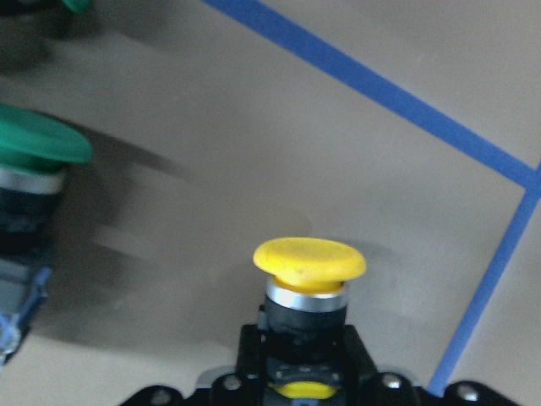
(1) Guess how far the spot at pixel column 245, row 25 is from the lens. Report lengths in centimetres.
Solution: 14.3 centimetres
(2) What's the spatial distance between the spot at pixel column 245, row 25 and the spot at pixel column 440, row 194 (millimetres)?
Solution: 111 millimetres
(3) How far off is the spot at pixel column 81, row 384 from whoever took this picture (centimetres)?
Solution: 15.2 centimetres
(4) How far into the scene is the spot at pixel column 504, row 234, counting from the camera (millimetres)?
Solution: 190 millimetres
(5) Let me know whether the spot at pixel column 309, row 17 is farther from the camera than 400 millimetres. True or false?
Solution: false
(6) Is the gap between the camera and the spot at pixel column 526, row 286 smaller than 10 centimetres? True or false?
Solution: false
